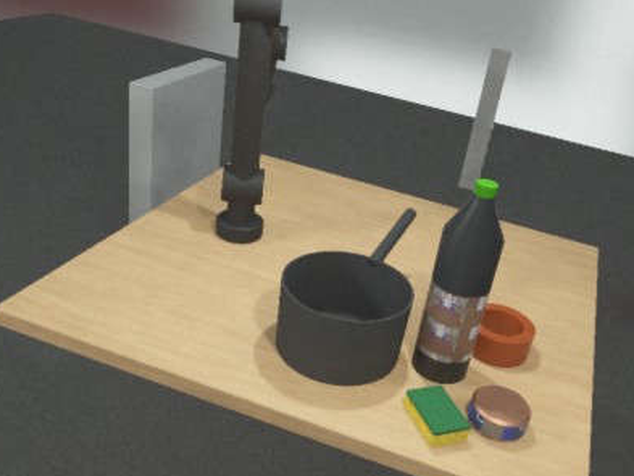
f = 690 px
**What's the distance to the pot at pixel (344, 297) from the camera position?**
115.1 cm

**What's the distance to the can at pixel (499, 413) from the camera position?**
92.8 cm

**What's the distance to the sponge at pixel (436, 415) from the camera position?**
92.2 cm

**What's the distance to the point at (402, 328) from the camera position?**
100.2 cm

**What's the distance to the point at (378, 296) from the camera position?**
112.5 cm

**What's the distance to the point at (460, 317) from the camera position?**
97.2 cm

